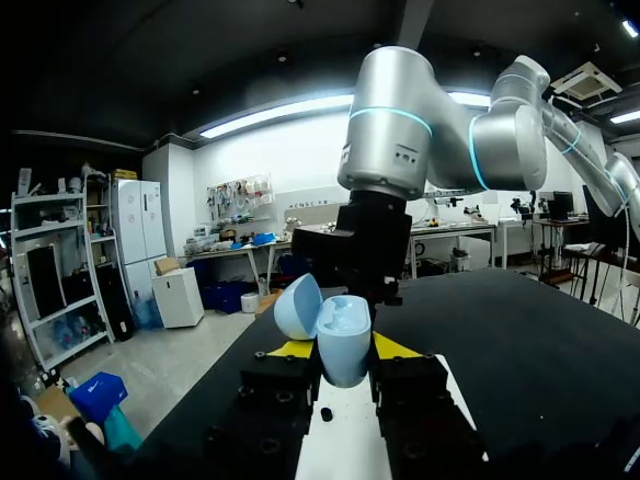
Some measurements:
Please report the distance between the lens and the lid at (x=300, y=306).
0.10 m
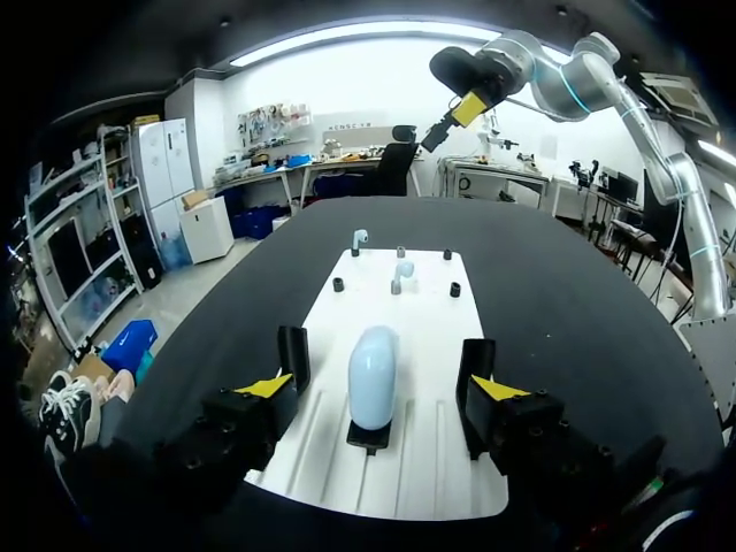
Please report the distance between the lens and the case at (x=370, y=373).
0.11 m
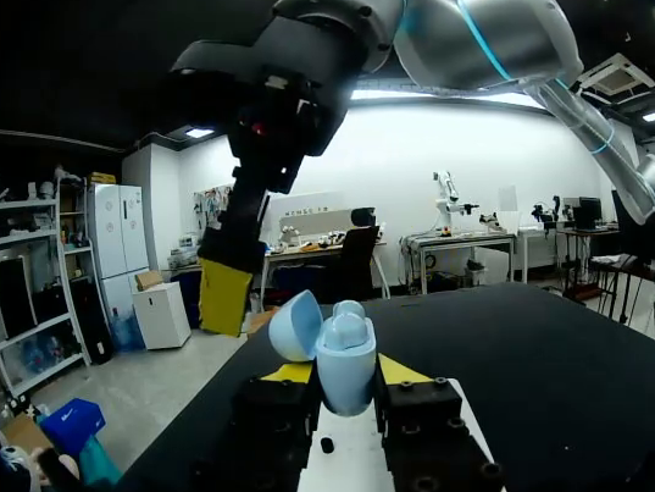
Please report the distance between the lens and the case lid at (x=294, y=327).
0.09 m
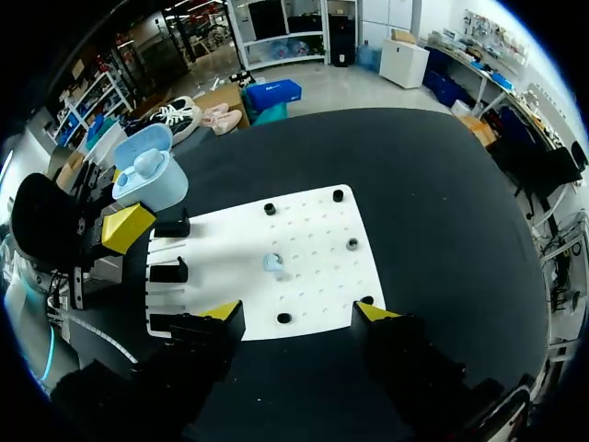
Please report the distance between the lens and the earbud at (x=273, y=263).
0.17 m
